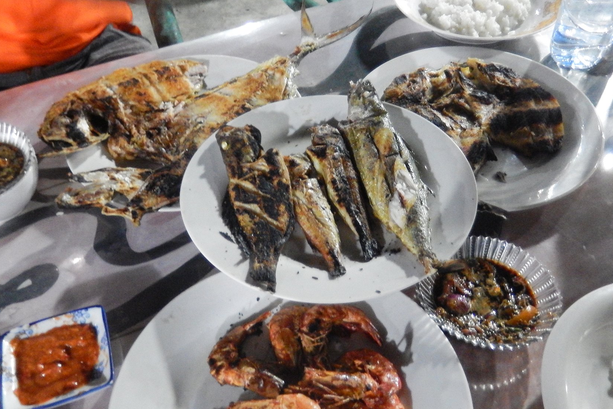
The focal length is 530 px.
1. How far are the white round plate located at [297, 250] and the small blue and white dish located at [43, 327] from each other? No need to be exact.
22 cm.
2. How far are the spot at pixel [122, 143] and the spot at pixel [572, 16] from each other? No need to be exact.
55 cm.
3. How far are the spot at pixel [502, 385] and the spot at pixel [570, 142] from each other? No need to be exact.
27 cm.
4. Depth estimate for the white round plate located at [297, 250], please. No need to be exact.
44 cm.
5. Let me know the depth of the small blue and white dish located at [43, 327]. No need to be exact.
44 cm.
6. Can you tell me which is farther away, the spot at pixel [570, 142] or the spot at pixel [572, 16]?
The spot at pixel [572, 16].
